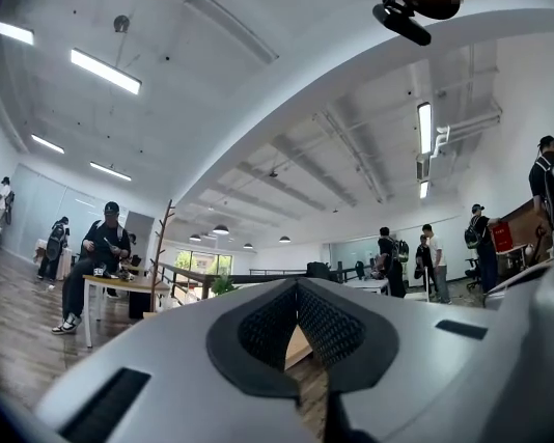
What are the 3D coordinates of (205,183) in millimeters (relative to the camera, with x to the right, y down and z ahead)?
(-1000, -517, 2075)

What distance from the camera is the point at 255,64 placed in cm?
165.5

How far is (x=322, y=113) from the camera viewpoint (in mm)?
2110

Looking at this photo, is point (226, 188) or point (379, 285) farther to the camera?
point (226, 188)

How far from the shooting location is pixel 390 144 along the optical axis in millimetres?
2678

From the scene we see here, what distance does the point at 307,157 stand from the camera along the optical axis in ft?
12.104

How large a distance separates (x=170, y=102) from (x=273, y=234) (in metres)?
6.771

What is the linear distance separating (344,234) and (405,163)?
3688 millimetres

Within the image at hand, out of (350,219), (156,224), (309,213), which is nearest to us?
(156,224)

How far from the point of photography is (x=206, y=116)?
8.629 feet

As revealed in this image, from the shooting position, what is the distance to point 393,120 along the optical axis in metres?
2.085

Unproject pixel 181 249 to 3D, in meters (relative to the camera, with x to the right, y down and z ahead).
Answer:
(-4.345, 1.324, 6.672)

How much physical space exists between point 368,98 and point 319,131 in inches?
47.44

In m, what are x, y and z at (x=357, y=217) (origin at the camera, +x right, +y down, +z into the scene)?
(3.325, -0.126, 5.973)

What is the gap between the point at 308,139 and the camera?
10.212ft

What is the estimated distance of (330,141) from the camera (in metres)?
3.062

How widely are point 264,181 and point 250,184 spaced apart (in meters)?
0.631

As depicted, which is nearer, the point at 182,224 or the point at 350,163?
the point at 350,163

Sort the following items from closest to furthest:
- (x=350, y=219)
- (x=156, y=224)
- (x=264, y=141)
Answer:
(x=264, y=141), (x=156, y=224), (x=350, y=219)

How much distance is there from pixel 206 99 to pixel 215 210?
4.741 metres

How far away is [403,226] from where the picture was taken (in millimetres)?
4658

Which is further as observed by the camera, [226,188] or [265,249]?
[265,249]

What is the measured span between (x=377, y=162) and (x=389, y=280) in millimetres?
2841
